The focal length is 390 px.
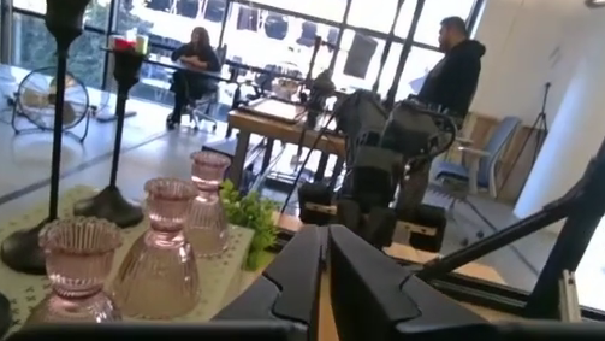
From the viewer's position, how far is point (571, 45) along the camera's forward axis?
3.750m

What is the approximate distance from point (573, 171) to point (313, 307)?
14.151 ft

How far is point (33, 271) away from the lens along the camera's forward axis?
0.293m

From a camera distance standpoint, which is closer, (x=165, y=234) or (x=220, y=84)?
(x=165, y=234)

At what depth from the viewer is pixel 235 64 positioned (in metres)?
4.075

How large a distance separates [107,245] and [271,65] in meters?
4.064

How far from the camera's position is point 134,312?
0.280m

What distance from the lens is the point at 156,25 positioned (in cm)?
414.4

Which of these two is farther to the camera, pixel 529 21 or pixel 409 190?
pixel 529 21

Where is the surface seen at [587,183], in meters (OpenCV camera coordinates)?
(0.463, 0.022, 0.643)

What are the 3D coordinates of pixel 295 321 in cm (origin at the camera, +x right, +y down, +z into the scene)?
(-0.1, 2.3, 5.8)

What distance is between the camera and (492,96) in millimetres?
3896

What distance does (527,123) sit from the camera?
12.818 ft

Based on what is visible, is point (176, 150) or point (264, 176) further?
point (176, 150)

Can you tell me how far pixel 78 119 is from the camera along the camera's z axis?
3625 mm

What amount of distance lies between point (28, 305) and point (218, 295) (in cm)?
13.8

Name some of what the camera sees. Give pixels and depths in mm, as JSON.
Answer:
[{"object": "standing person", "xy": [458, 71], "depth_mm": 2869}, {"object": "seated person", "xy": [195, 59], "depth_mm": 4066}]

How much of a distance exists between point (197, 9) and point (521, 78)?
333.4 cm
